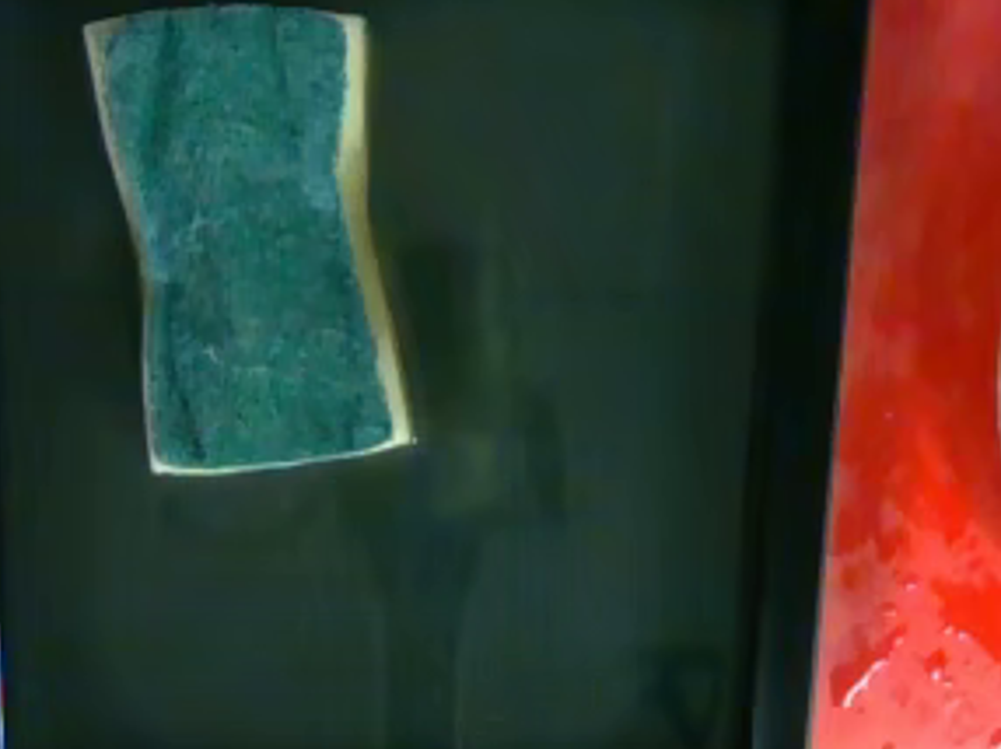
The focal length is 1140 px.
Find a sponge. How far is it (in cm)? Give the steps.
Pixel: (232, 82)
Endpoints: (222, 7), (275, 463)
Size in the image = √((275 - 222)² + (463 - 7)²) = 459 px
Physical size ≈ 8.9 cm
Distance from the camera = focal length × physical size / size in the image = 1140 × 8.9 / 459 = 22.1 cm
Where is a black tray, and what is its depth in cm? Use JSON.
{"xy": [253, 677], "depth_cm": 26.8}
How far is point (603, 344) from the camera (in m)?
0.266
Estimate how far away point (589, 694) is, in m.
0.281
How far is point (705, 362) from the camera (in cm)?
27.0
